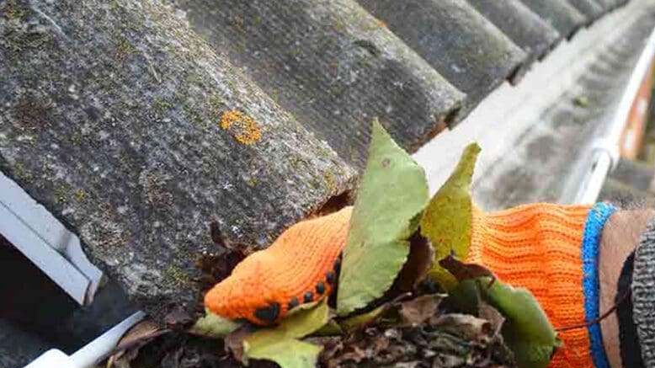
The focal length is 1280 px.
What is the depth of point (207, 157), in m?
0.59
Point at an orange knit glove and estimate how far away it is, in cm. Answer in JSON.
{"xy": [494, 246], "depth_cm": 62.8}
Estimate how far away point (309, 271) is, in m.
0.54
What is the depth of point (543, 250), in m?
0.61
